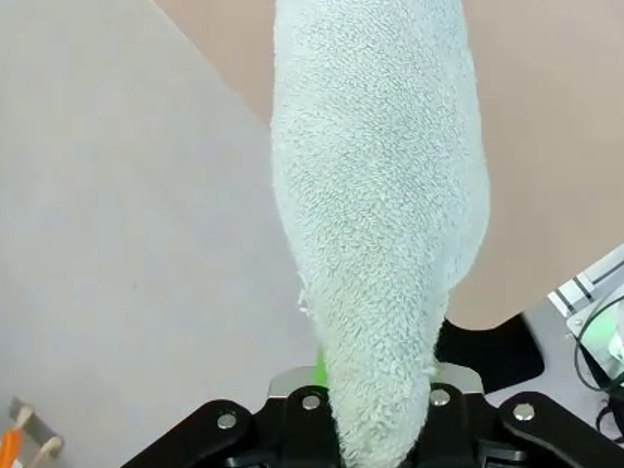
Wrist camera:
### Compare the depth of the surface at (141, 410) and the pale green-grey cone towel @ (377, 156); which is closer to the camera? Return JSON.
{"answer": "pale green-grey cone towel @ (377, 156)"}

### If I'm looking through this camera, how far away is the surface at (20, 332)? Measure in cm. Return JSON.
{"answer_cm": 228.7}

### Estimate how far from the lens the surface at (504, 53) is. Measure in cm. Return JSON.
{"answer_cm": 44.0}

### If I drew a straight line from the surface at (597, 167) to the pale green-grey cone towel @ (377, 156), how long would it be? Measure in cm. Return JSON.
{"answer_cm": 41.2}

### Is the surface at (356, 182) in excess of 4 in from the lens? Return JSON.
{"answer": true}

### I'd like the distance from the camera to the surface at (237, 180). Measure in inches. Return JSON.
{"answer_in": 62.6}

